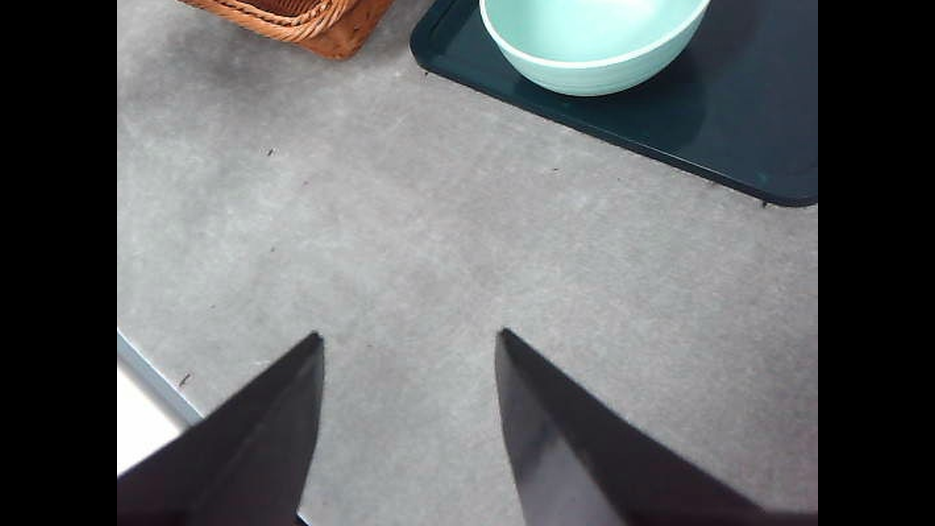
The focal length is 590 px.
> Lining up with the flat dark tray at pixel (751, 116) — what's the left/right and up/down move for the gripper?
right by 18 centimetres, up by 0 centimetres
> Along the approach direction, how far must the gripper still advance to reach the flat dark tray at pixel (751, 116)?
20 centimetres
